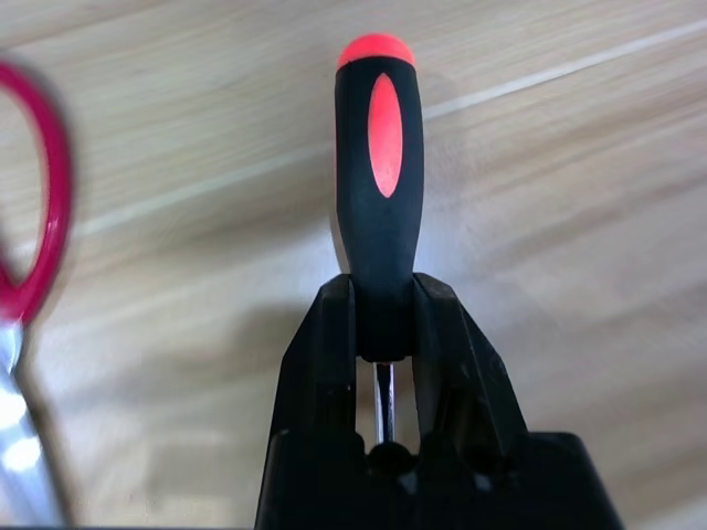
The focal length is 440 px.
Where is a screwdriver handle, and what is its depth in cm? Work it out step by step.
Location: (379, 113)
Edges: (378, 34), (382, 361)
Size in pixels = √((382 − 378)² + (361 − 34)²) = 327 px
Actual size ≈ 8.3 cm
Depth = focal length × actual size / size in pixels = 440 × 8.3 / 327 = 11.2 cm
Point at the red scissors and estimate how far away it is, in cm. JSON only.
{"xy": [25, 477], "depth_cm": 11.7}
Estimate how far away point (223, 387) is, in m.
0.121
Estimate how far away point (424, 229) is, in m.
0.128
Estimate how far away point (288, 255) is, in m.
0.127
